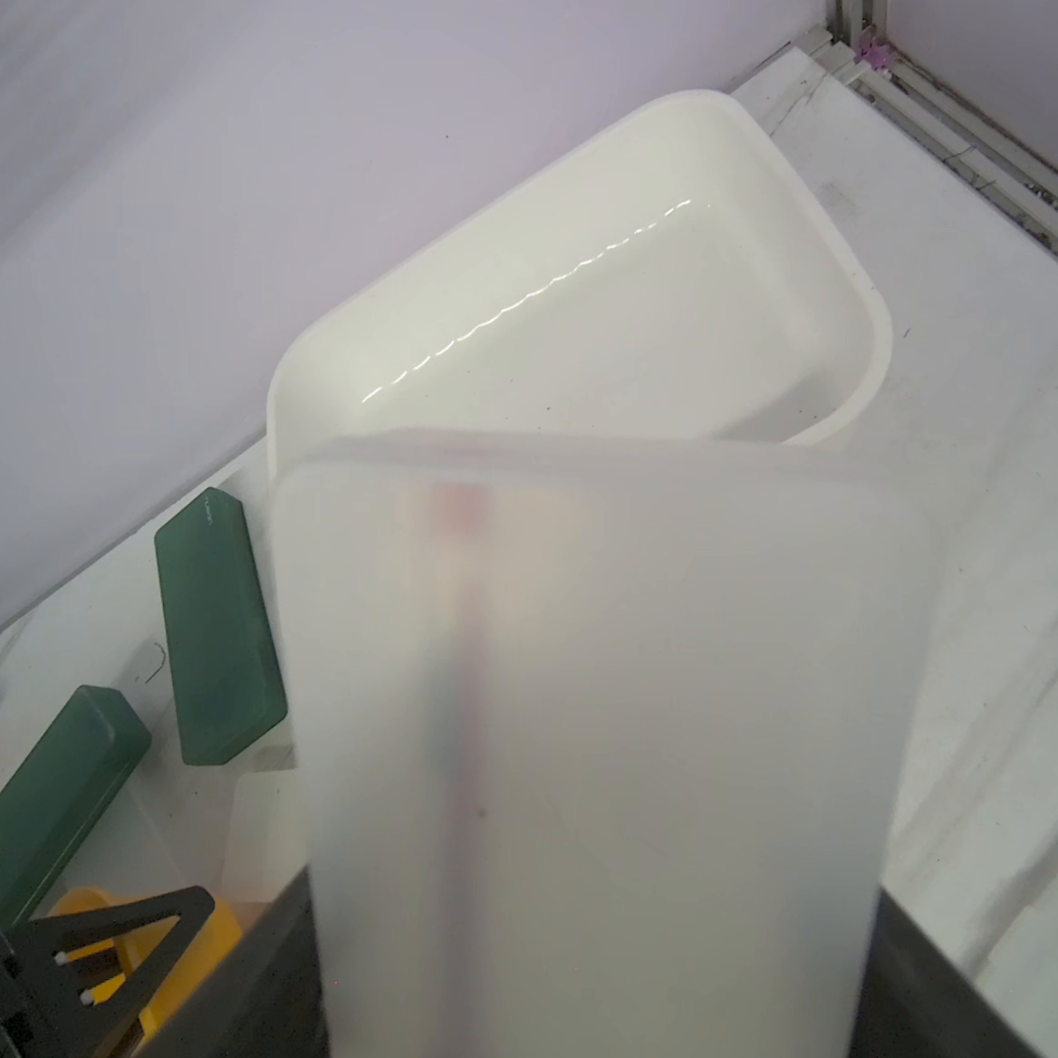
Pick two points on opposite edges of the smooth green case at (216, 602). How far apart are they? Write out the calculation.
True size ≈ 19.8 cm
Endpoints: (201, 494), (237, 754)
Size in the image = √((237 − 201)² + (754 − 494)²) = 262 px
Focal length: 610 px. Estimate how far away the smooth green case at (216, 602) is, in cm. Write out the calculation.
Distance from the camera = focal length × true size / size in the image = 610 × 19.8 / 262 = 46.1 cm
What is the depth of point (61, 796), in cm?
42.0
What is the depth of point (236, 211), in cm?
42.3
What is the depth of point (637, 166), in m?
0.40
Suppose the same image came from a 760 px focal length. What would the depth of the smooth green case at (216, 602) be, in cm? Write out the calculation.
Distance from the camera = focal length × true size / size in the image = 760 × 19.8 / 262 = 57.4 cm
